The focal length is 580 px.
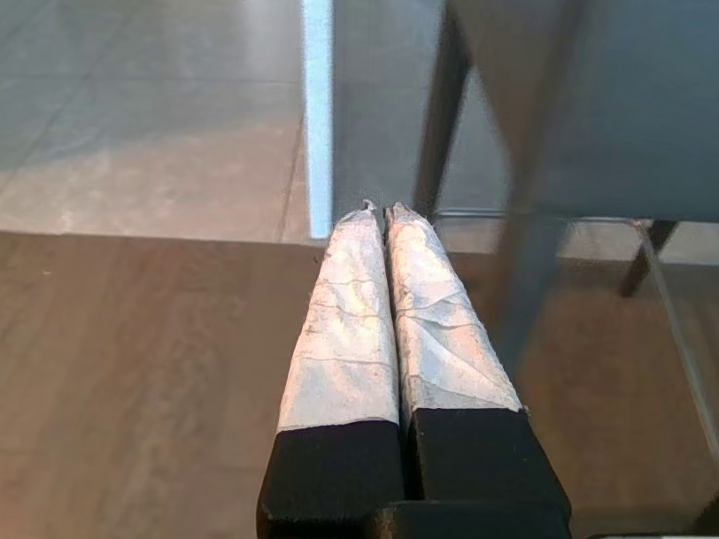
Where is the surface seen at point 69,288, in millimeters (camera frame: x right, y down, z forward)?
(-511, 34, 978)

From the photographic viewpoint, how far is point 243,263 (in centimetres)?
104.5

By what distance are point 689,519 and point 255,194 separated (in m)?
0.91

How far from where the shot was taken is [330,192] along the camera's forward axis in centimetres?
100.7

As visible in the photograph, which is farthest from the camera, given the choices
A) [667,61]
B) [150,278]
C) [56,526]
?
[150,278]

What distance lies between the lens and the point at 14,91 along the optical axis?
139.0 cm

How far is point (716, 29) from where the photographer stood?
283 mm

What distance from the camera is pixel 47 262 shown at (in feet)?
3.33

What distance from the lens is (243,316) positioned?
3.165 feet

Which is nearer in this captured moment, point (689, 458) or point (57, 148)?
point (689, 458)

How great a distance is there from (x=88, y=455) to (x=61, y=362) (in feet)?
0.57

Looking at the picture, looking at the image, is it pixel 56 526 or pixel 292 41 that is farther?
pixel 292 41

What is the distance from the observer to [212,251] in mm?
1058

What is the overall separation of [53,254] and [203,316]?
330 millimetres

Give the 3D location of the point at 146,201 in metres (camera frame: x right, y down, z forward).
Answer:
(-0.436, -0.140, 1.146)

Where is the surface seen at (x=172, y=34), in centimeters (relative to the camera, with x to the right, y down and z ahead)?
(-55.0, -69.3, 163.2)

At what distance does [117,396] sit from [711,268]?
1.05m

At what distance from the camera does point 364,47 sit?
1.60m

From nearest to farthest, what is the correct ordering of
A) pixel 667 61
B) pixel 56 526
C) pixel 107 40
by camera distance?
1. pixel 667 61
2. pixel 56 526
3. pixel 107 40

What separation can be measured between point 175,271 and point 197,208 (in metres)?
0.17

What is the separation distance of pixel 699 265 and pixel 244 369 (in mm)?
844

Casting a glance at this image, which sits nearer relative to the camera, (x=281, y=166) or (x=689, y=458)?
(x=689, y=458)

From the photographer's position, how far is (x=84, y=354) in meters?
0.89
